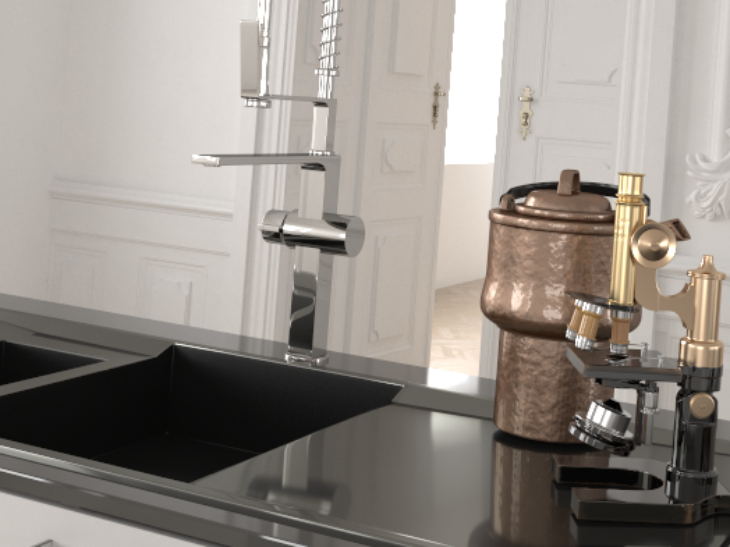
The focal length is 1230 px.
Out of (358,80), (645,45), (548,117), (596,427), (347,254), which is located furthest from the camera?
(358,80)

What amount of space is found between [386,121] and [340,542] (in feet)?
13.5

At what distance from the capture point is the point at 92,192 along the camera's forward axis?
4.79 m

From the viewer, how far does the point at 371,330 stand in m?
5.15

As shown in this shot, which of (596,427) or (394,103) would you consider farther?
(394,103)

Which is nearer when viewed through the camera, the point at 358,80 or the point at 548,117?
the point at 548,117

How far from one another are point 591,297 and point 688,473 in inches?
6.9

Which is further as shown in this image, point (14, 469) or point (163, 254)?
point (163, 254)

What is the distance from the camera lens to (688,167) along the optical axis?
3718mm

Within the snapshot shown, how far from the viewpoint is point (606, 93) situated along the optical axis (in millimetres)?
4402

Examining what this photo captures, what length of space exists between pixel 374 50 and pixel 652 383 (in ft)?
12.9

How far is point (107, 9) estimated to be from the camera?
474cm

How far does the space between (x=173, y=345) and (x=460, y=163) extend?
6750mm

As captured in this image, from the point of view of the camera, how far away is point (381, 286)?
16.9 ft

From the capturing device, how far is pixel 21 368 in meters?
1.67

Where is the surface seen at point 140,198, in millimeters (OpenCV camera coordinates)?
(-839, -286, 4687)

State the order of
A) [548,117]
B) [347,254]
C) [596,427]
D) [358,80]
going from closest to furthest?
1. [596,427]
2. [347,254]
3. [548,117]
4. [358,80]

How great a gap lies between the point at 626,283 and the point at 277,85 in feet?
11.2

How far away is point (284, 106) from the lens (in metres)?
4.39

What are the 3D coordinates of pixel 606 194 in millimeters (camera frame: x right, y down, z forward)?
(279, -90, 1409)

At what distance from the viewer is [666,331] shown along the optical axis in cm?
379

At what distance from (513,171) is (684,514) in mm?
3587

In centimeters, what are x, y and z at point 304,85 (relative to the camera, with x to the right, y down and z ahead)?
(-22, -69, 452)
